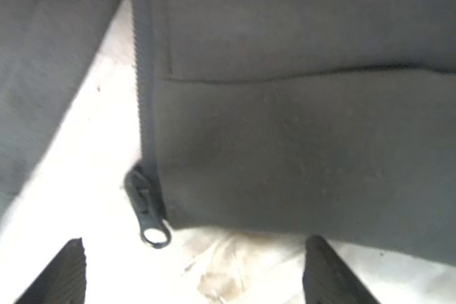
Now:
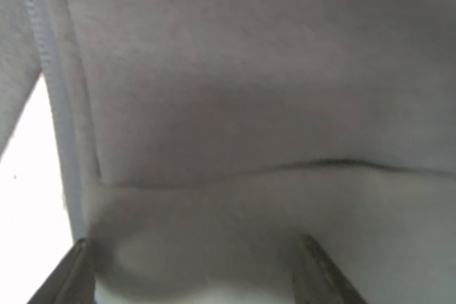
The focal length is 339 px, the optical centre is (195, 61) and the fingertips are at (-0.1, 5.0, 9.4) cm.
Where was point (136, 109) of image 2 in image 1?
[209, 7]
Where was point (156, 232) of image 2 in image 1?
[219, 126]
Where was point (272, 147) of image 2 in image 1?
[333, 48]
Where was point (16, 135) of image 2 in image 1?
[103, 44]
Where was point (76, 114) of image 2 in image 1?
[155, 12]
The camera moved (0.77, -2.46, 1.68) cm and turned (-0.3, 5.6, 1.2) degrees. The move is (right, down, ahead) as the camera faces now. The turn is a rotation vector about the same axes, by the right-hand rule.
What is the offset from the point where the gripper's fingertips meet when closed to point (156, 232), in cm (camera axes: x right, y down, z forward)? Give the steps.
Match in image 1: (219, 126)
Lens distortion: small
Corrected for the turn = (219, 126) rotated by (0.3, -5.6, -1.2) degrees = (187, 124)
Shift in y = 124 - 232 = -108 px
Pixels from centre = 124 - 61 = 63 px
Depth = (focal length · move down - pixels from centre · move ahead) / shift = (339 · (-2.46) - 63 · 1.68) / (-108) = (-833.94 - 105.84) / (-108) = -939.78 / (-108) = 8.7 cm
Right of the camera ≈ -1.0 cm
Down from the camera ≈ 4.1 cm
From the fingertips = (right, down, depth) - fingertips = (-1.0, 4.1, 8.7) - (-0.1, 5.0, 9.4) = (-0.9, -0.9, -0.7) cm
Between the fingers? maybe
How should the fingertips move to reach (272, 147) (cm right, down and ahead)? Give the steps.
Match in image 1: (333, 48)
Lens distortion: small
Corrected for the turn = (333, 48) rotated by (0.3, -5.6, -1.2) degrees = (295, 44)
Shift in y = 44 - 147 = -103 px
Pixels from centre = 44 - 61 = -17 px
Depth = (focal length · move down - pixels from centre · move ahead) / shift = (339 · (-2.46) - (-17) · 1.68) / (-103) = (-833.94 - (-28.56)) / (-103) = -805.38 / (-103) = 7.8 cm
Right of the camera = (x - centre x) · depth / focal length = (272 - 195) · 7.8 / 339 = 1.8 cm
Down from the camera = (y - centre y) · depth / focal length = (147 - 61) · 7.8 / 339 = 2.0 cm
From the fingertips = (right, down, depth) - fingertips = (1.8, 2.0, 7.8) - (-0.1, 5.0, 9.4) = (1.9, -3.0, -1.6) cm
Between the fingers? no
